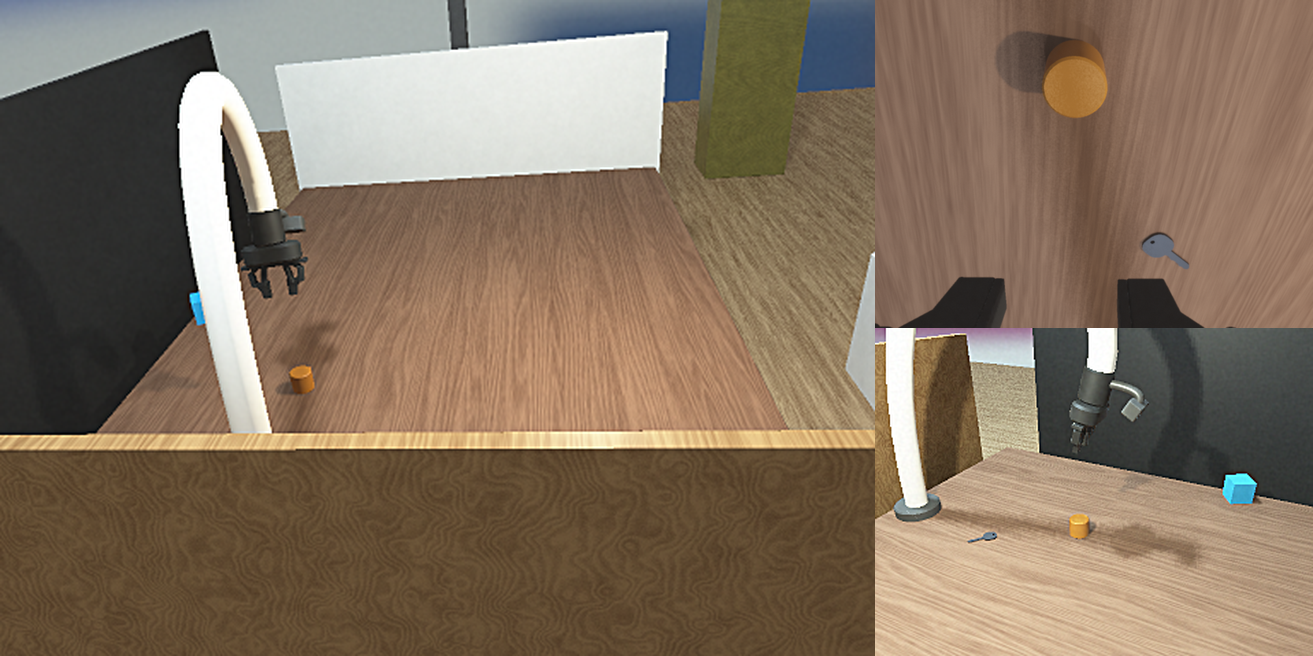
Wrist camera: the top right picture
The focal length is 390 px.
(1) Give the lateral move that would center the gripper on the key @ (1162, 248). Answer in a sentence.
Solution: With respect to the gripper tips, the lateral displacement of the key @ (1162, 248) is 6.5 cm to the right.
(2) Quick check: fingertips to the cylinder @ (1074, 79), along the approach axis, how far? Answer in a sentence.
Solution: The approach-axis offset between the TCP and the cylinder @ (1074, 79) is 13.7 cm.
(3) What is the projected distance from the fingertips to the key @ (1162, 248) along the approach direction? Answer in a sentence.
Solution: Along the gripper's pointing direction, the key @ (1162, 248) lies ahead of the fingertips by 21.0 cm.
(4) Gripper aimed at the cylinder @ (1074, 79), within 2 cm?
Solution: No.
